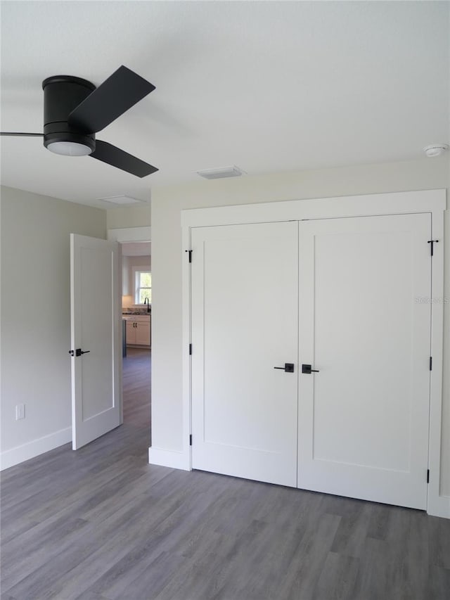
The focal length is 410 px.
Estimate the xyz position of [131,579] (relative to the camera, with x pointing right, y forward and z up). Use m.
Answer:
(-0.52, 2.26, -1.55)

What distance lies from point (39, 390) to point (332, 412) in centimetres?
279

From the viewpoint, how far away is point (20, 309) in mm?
3824

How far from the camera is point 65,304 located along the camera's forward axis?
14.2 feet

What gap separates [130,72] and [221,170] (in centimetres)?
199

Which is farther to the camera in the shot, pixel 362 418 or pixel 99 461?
pixel 99 461

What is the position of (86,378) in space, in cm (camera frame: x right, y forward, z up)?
(-143, 423, -81)

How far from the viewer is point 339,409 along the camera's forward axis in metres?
3.14

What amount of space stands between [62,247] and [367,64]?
3513 mm

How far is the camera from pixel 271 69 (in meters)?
1.70

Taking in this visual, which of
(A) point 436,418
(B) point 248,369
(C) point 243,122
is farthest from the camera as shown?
(B) point 248,369

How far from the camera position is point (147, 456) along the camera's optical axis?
394cm

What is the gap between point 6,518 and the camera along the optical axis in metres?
2.88

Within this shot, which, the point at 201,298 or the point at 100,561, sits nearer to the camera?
the point at 100,561

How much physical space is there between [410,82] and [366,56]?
347mm

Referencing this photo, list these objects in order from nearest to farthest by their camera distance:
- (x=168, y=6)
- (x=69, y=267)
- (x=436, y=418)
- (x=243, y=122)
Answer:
(x=168, y=6) < (x=243, y=122) < (x=436, y=418) < (x=69, y=267)

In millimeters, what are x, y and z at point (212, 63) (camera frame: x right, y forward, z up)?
(-49, 1640, 947)

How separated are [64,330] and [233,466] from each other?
225cm

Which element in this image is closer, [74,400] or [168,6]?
[168,6]

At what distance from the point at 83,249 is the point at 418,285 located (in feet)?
10.3

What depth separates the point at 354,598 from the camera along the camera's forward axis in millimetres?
2121

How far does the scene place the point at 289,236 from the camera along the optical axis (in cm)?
324

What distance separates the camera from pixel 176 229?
144 inches
